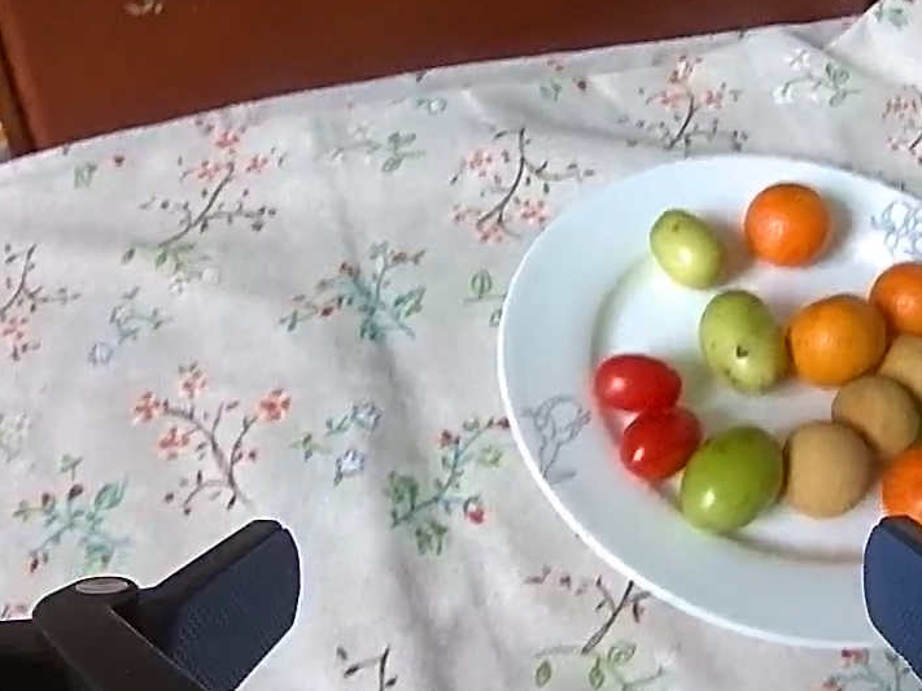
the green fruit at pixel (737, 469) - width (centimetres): 3.5
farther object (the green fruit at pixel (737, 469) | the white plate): white plate
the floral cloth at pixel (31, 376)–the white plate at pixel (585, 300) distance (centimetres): 19.9
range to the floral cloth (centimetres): 30.1
